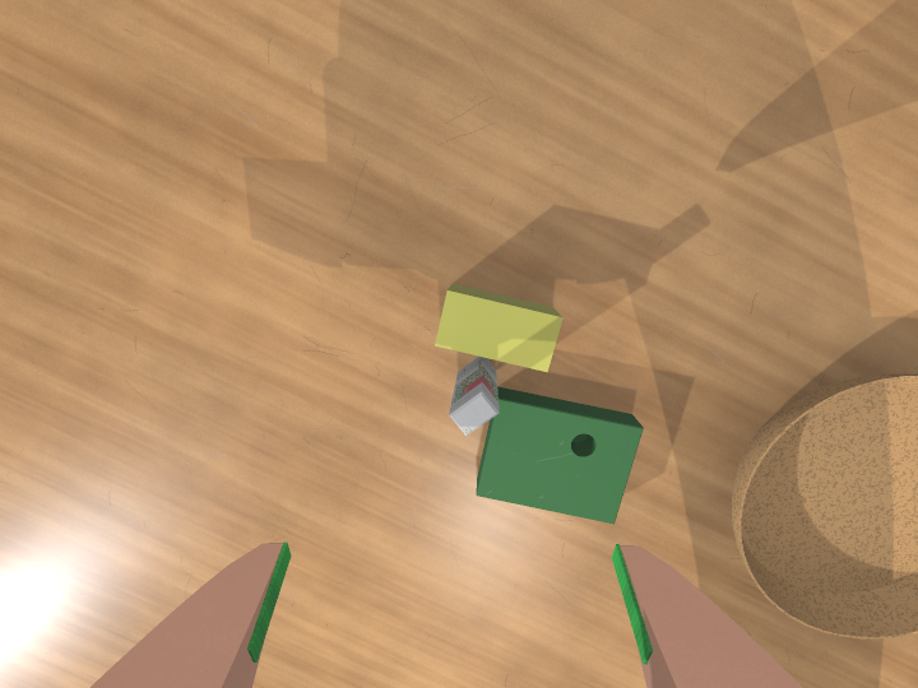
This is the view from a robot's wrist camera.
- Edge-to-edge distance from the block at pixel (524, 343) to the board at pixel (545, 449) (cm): 2 centimetres
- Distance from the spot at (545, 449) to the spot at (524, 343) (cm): 5 centimetres
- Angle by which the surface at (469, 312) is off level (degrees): 0 degrees
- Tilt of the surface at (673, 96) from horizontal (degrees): 0 degrees
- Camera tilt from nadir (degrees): 13 degrees
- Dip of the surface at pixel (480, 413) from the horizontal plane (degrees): 1 degree
